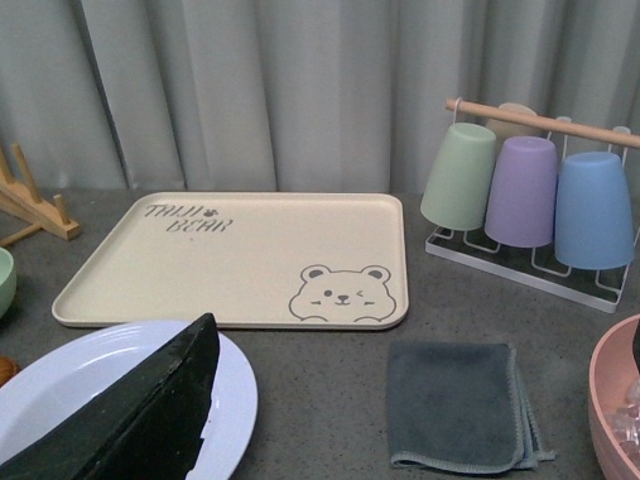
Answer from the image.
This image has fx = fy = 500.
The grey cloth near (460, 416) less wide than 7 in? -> yes
